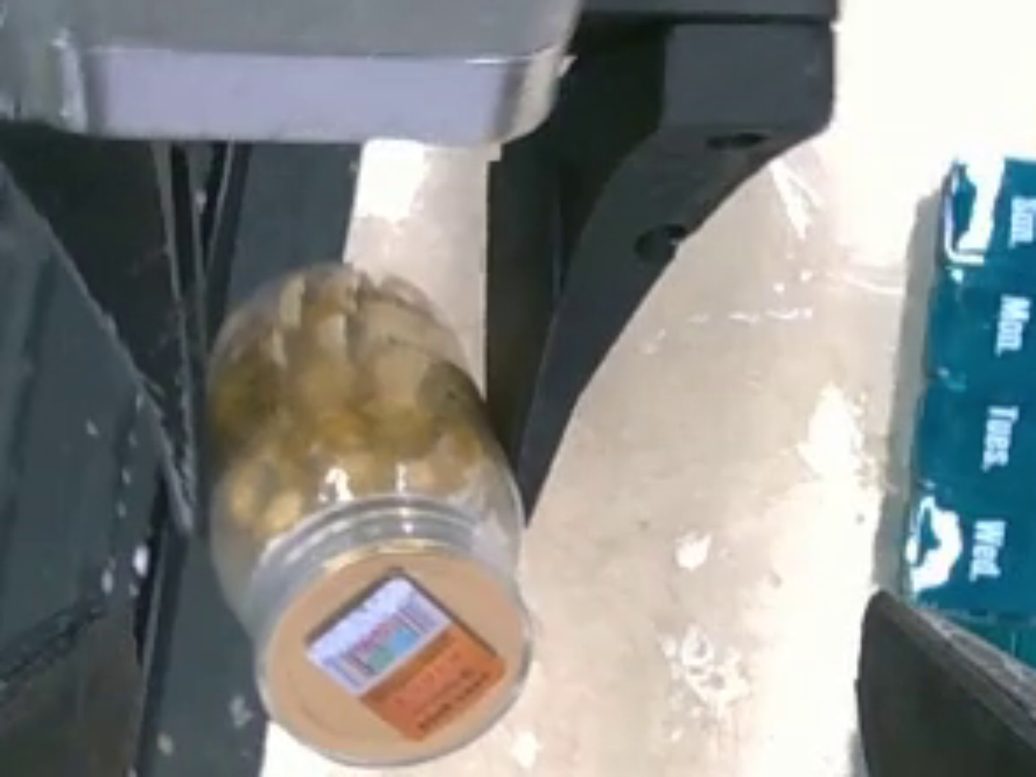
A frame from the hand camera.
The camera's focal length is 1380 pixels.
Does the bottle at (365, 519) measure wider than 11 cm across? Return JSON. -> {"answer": false}
